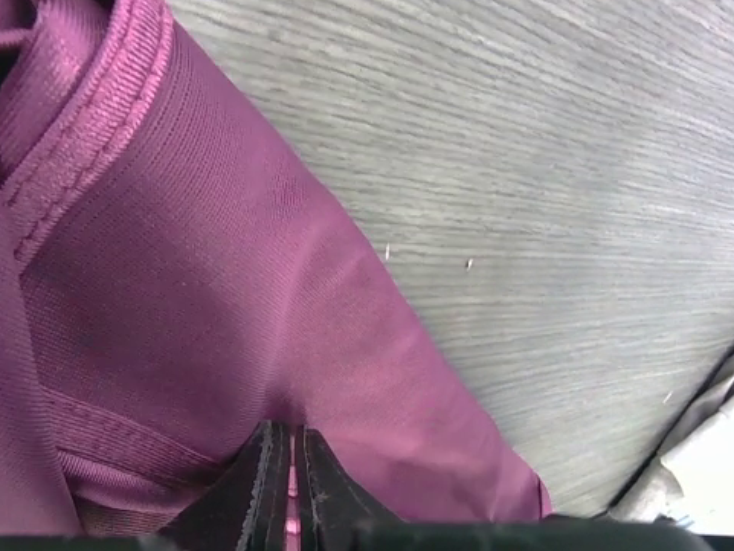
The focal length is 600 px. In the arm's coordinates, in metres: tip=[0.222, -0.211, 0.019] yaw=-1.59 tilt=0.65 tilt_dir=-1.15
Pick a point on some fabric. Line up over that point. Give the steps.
Fabric: at (84, 273)
Spot straight below the gripper: (271, 418)
Gap right in the image ≈ -0.038 m
Gap up in the image ≈ 0.051 m
Image right, in the arm's axes = (cos(yaw), sin(yaw)) = (cos(-1.59), sin(-1.59)) = (-0.019, -1.000)
Image up, in the arm's axes = (-sin(yaw), cos(yaw)) = (1.000, -0.019)
Move = gap right × image right + gap up × image up = -0.038 × (-0.019, -1.000) + 0.051 × (1.000, -0.019) = (0.052, 0.037) m
New position = tip + move = (0.222, -0.211) + (0.052, 0.037) = (0.274, -0.174) m
Distance to move = √(0.052² + 0.037²) = 0.064 m
Lined up before the move (within 0.02 m)? 0.064 ≥ 0.02, so no
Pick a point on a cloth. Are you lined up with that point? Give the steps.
Cloth: at (716, 476)
Spot straight below the gripper: (271, 418)
Gap right in the image ≈ 0.332 m
Gap up in the image ≈ -0.193 m
Image right, in the arm's axes = (cos(yaw), sin(yaw)) = (cos(-1.59), sin(-1.59)) = (-0.019, -1.000)
Image up, in the arm's axes = (-sin(yaw), cos(yaw)) = (1.000, -0.019)
Move = gap right × image right + gap up × image up = 0.332 × (-0.019, -1.000) + (-0.193) × (1.000, -0.019) = (-0.199, -0.328) m
New position = tip + move = (0.222, -0.211) + (-0.199, -0.328) = (0.023, -0.539) m
Distance to move = √((-0.199)² + (-0.328)²) = 0.384 m
Lined up (within 0.02 m)? 0.384 ≥ 0.02, so no
